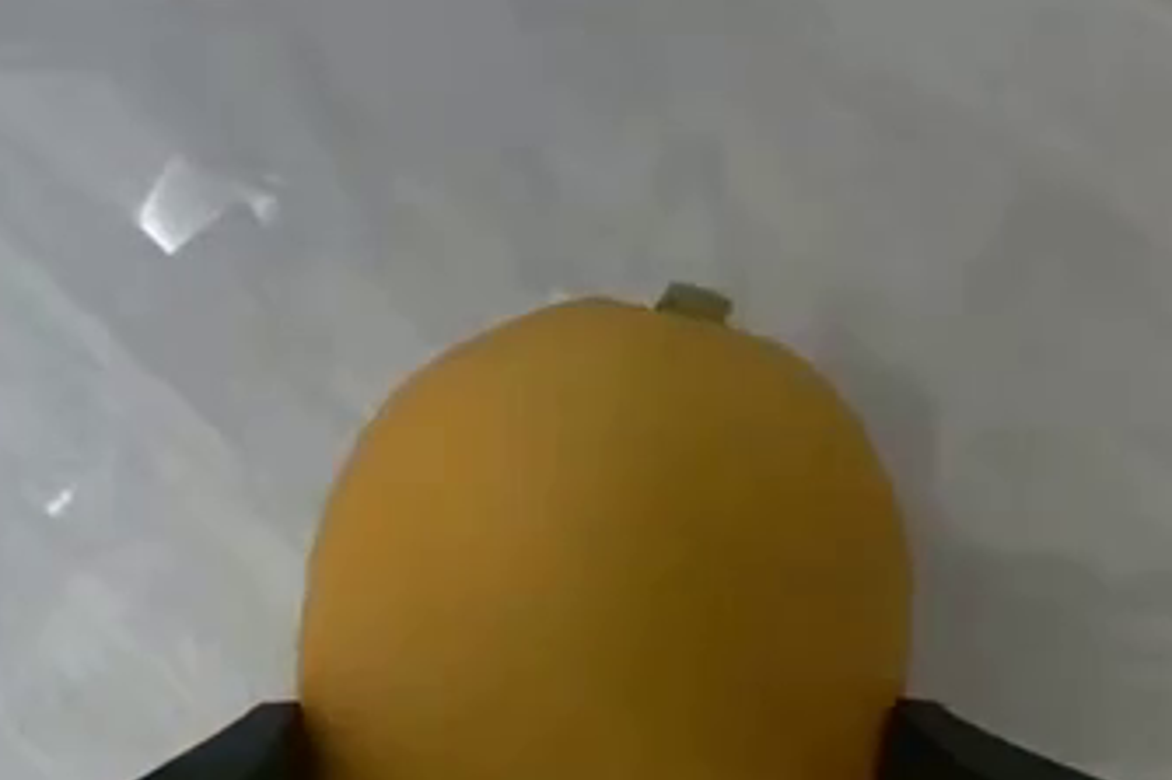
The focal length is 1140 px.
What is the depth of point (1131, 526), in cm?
11.8
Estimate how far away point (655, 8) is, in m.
0.12
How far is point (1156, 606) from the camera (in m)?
0.12
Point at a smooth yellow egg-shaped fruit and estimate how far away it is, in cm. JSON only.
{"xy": [613, 575], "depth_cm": 9.1}
